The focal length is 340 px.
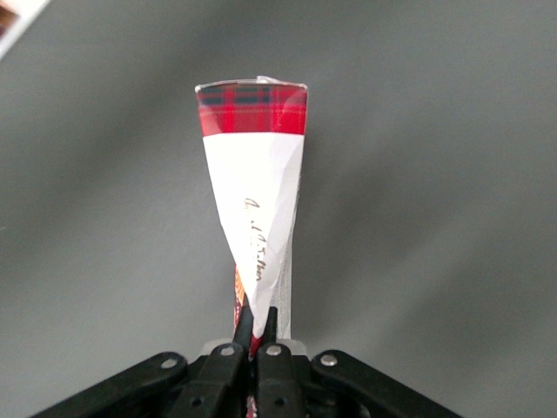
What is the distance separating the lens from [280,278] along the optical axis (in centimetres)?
15.2

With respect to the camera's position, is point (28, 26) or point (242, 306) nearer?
point (242, 306)

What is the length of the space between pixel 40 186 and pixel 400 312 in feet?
1.177

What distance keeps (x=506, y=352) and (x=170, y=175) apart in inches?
14.72

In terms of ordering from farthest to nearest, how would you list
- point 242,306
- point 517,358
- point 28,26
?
point 517,358, point 28,26, point 242,306

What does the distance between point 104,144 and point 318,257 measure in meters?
0.219

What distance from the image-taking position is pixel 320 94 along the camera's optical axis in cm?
29.7

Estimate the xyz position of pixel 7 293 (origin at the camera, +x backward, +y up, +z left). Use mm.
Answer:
(-321, -76, 261)

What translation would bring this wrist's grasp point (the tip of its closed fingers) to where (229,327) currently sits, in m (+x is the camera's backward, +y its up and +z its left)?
(-0.166, -0.059, 0.039)

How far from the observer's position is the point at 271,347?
11.7cm

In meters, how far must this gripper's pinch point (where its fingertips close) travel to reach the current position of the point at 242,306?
0.017

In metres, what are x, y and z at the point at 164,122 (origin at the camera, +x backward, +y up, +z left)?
(-0.298, 0.081, 0.103)

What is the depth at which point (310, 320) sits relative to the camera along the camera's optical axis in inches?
12.99

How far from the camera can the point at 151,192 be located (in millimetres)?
308

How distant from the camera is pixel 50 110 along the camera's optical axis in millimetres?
295

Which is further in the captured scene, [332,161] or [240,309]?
[332,161]

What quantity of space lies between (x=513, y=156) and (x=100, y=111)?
375 mm

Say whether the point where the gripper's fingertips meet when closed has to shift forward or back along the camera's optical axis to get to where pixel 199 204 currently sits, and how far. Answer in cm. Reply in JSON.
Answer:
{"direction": "forward", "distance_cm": 14.7}

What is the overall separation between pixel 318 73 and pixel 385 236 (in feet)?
0.525

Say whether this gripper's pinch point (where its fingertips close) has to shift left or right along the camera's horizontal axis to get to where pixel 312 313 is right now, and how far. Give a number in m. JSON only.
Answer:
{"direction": "right", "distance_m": 0.043}

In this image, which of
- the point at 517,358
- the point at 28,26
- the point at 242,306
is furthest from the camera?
the point at 517,358

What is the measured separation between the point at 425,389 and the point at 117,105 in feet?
1.328

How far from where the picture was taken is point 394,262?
322 millimetres

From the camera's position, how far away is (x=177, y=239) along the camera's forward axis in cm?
31.5

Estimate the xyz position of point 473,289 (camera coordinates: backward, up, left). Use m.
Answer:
(-0.328, -0.074, -0.188)

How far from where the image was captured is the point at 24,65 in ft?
0.950

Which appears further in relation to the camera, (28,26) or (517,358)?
(517,358)
